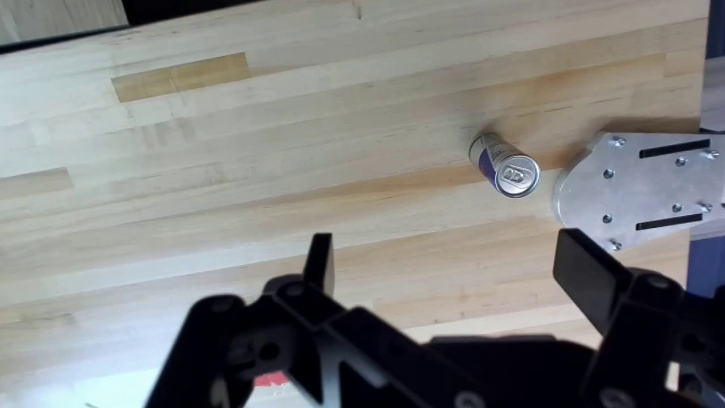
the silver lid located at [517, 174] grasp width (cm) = 5.1
